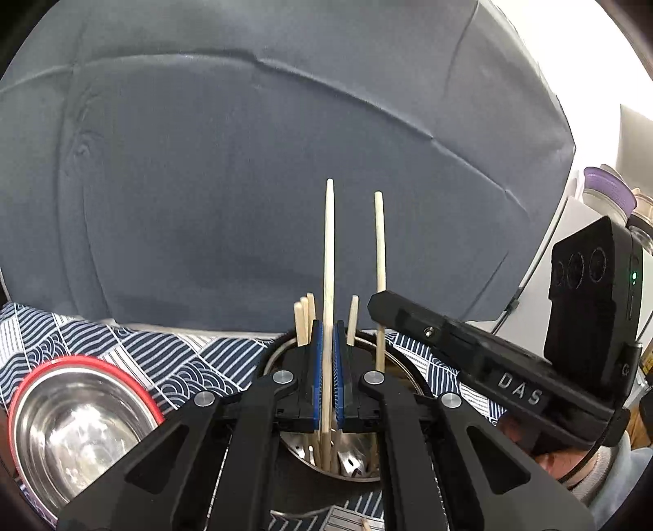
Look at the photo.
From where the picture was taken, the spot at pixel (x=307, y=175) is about 234 mm away.
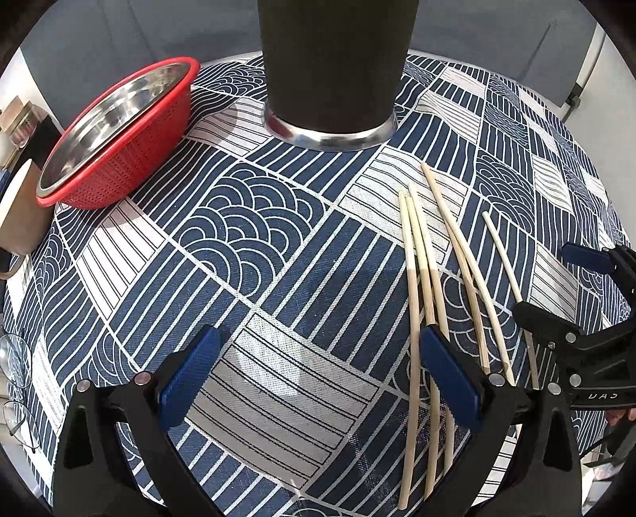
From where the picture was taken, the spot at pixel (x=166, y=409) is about 56 mm away.
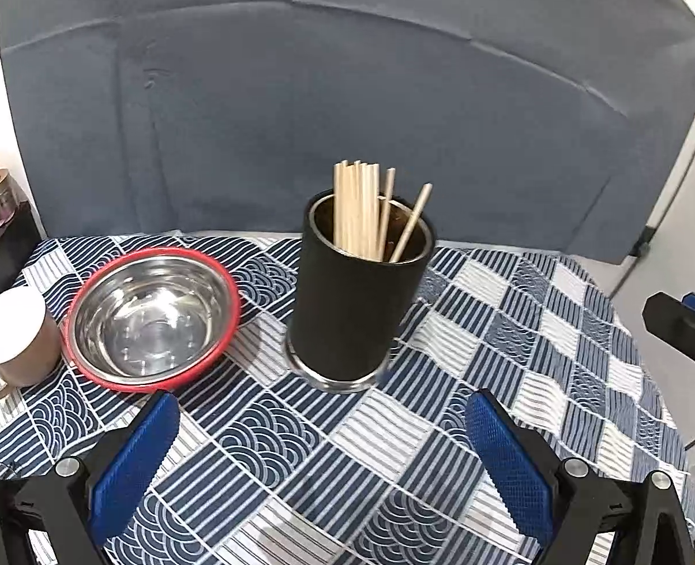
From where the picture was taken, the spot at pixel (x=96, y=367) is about 248 mm away.
